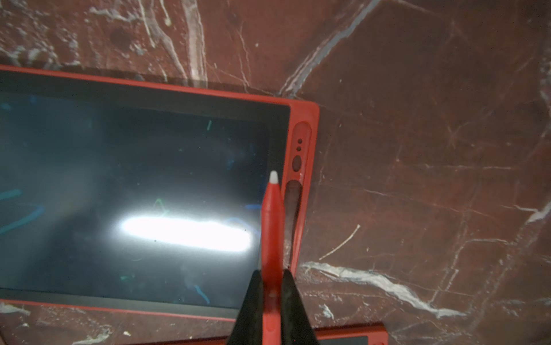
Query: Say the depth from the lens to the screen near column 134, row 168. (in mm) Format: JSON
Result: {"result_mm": 109}
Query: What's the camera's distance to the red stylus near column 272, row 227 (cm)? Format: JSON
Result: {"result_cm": 8.3}
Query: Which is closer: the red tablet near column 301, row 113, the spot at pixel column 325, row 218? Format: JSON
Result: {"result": "red tablet near column 301, row 113"}
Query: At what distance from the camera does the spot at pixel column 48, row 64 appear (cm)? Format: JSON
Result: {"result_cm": 9.7}
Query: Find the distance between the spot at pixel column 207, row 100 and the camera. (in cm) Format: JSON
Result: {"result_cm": 9.9}
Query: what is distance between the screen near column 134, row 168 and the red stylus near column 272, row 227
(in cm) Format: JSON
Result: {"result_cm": 8.5}
